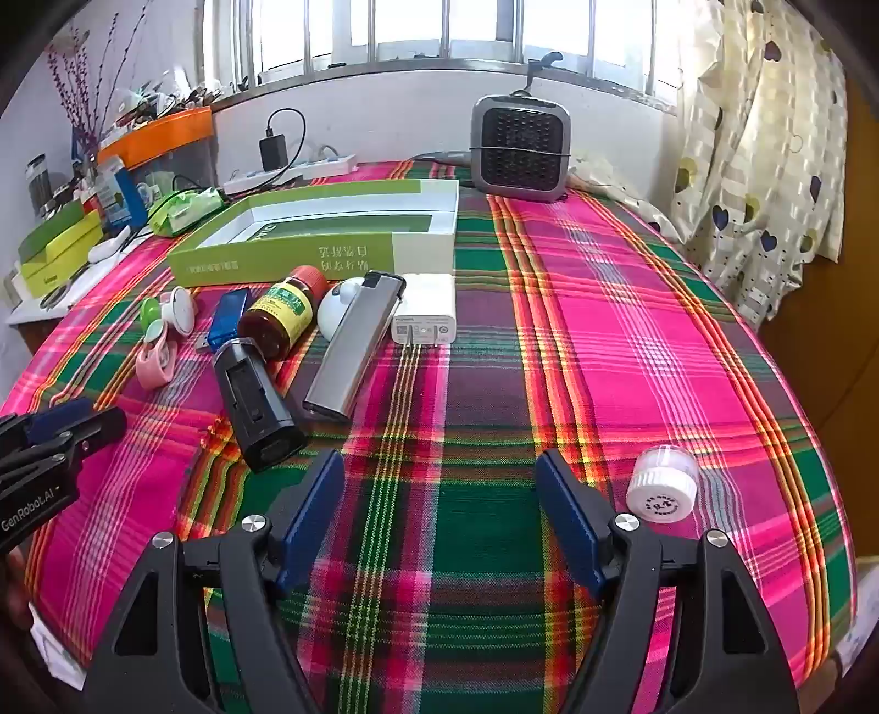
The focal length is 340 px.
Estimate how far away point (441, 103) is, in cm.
48.8
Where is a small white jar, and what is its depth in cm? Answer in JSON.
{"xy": [663, 484], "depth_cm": 9.0}
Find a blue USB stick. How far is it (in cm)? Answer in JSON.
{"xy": [227, 319], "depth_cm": 16.9}
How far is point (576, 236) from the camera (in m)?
0.285
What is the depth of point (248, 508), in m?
0.106
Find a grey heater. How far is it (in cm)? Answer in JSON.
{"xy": [518, 149], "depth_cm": 31.6}
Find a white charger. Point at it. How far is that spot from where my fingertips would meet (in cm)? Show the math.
Where the fingertips would meet: at (439, 461), depth ≈ 12.9 cm
White charger: at (426, 313), depth ≈ 16.1 cm
Ahead = object depth − fingertip depth = 16.1 − 12.9 = 3.2 cm
Right of the fingertips ≈ -0.6 cm
Down from the fingertips ≈ -6.3 cm
Straight-line distance = √(ahead² + right² + down²) = √(3.2² + (-0.6)² + (-6.3)²) = 7.1 cm
